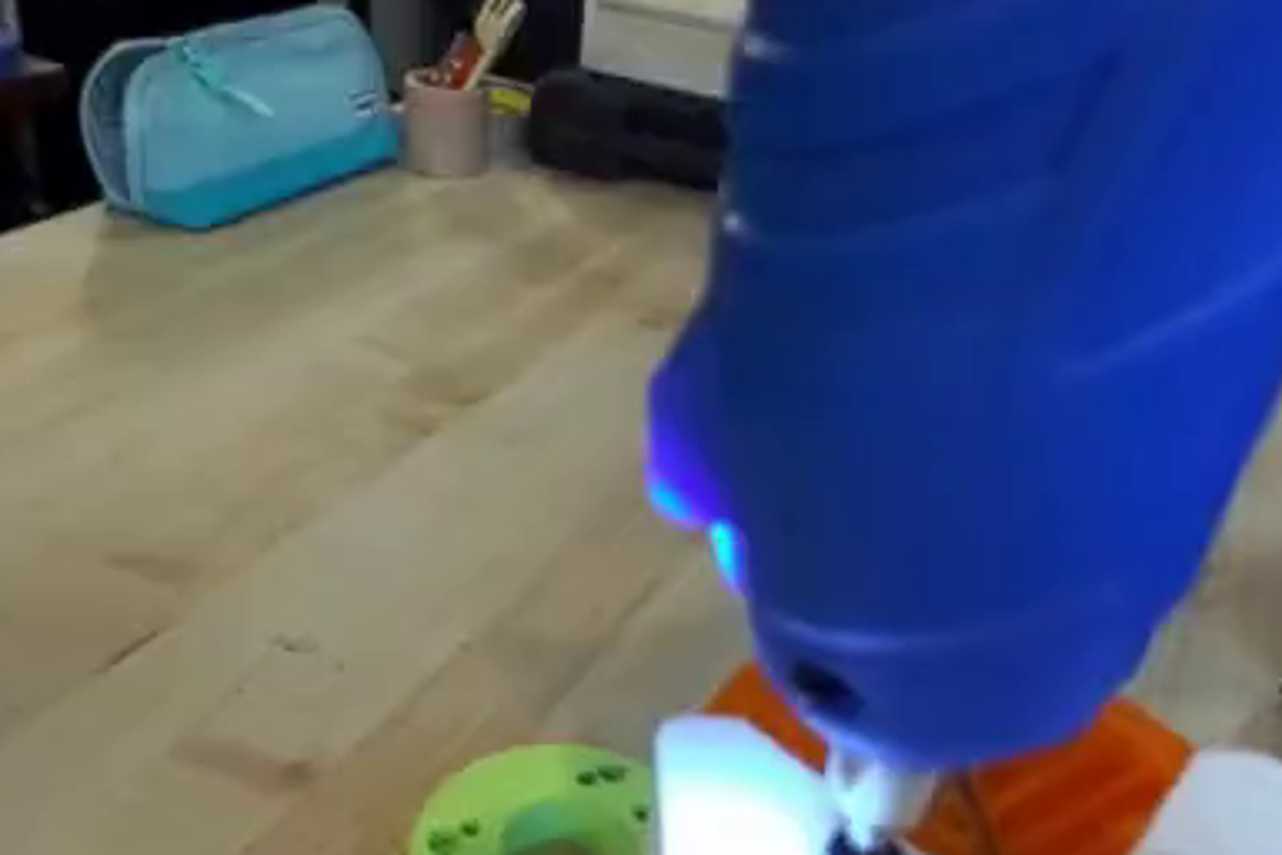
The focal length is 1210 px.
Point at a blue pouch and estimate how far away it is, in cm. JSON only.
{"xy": [228, 115], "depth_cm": 73.7}
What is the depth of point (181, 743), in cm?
38.8
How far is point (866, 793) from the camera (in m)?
0.125
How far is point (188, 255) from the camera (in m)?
0.701
